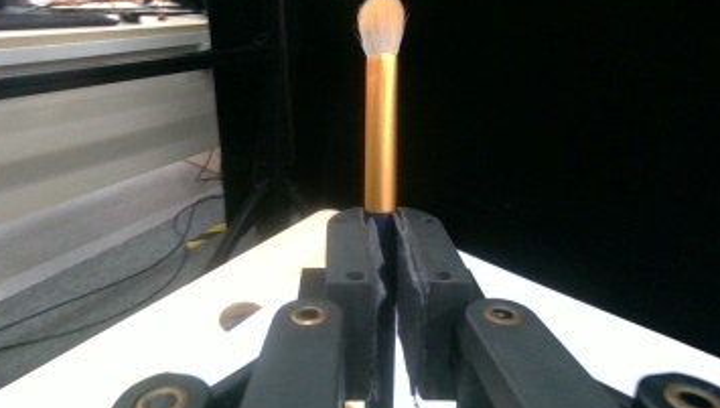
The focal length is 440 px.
Operator: Give me the range from the camera to point (179, 17).
A. 2.25 meters
B. 3.30 meters
C. 1.54 meters
Robot: C. 1.54 meters
Operator: Please tell me whether point (134, 275) or point (619, 147) is farther from the camera.
A. point (134, 275)
B. point (619, 147)
Robot: A. point (134, 275)
Operator: How far away does point (140, 325) sit from the point where this was shot?
A. 0.05 meters
B. 0.20 meters
C. 0.41 meters
D. 0.10 meters
Robot: C. 0.41 meters
Operator: How far off is point (611, 242) from whoever took this picture?
A. 3.27 meters
B. 1.66 meters
C. 0.84 meters
Robot: C. 0.84 meters
Operator: Tell me how far into the scene point (134, 11) sits, measured from the camera.
A. 1.52 meters
B. 2.79 meters
C. 0.83 meters
D. 0.46 meters
Robot: A. 1.52 meters
Operator: Is point (258, 206) less than 2 meters away from where the picture was taken?
A. Yes
B. No
Robot: A. Yes
Operator: How far does point (134, 11) sit from point (179, 17)?
A. 0.32 meters
B. 0.65 meters
C. 1.32 meters
D. 0.16 meters
Robot: D. 0.16 meters
